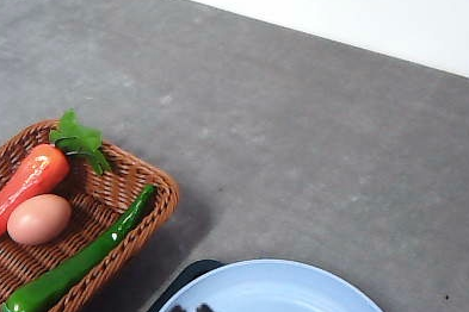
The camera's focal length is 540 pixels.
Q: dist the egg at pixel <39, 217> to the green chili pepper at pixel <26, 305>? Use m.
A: 0.092 m
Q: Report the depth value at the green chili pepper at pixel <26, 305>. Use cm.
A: 42.7 cm
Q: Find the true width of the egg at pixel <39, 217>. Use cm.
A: 5.4 cm
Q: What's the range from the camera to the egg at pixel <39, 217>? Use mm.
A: 490 mm
